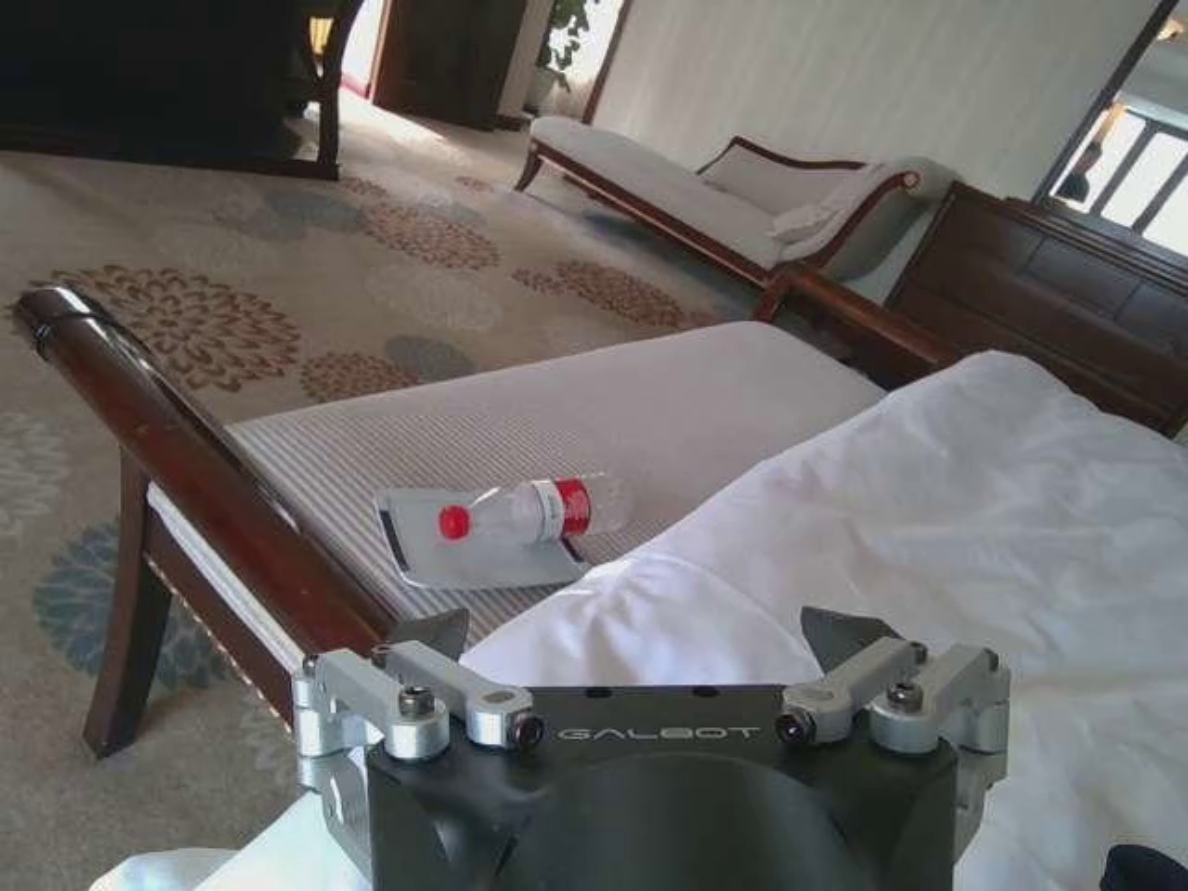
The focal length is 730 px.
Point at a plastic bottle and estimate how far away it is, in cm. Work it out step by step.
Pixel: (529, 511)
Edges: (530, 480), (538, 541)
Size in the image = √((538 − 530)² + (541 − 480)²) = 62 px
Physical size ≈ 6.1 cm
Distance from the camera = focal length × physical size / size in the image = 730 × 6.1 / 62 = 71.8 cm
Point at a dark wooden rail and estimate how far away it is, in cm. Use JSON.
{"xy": [206, 490], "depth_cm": 47.3}
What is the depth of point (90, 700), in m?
0.924
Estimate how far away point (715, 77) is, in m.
3.767
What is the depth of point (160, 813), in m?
0.849
